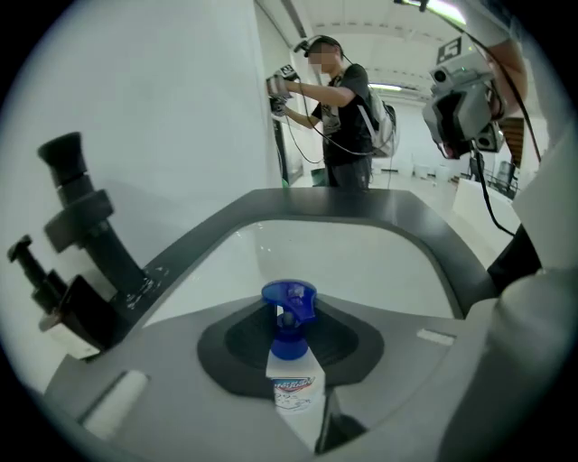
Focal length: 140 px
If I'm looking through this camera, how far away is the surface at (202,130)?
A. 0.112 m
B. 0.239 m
B
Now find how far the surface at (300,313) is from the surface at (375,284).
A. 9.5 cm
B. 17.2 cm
B
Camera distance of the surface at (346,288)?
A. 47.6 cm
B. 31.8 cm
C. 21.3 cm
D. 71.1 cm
C
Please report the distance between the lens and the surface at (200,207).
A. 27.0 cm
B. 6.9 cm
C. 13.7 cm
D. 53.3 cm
A
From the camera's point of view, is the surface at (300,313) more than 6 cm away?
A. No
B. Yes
B
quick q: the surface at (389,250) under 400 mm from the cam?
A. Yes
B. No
A
